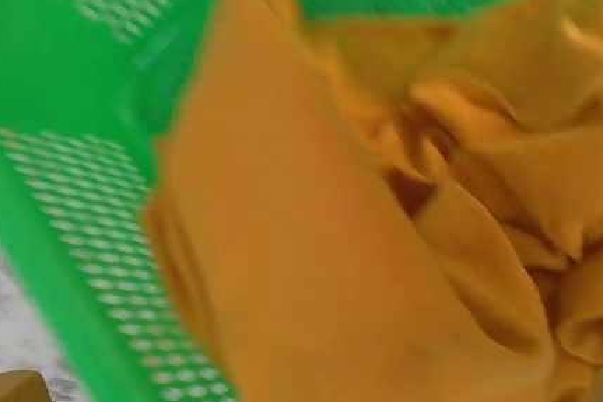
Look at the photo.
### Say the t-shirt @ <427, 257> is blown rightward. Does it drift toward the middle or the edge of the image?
the edge

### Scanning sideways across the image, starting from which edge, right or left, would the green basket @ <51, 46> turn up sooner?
left

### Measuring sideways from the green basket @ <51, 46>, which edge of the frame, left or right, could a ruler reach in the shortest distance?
left

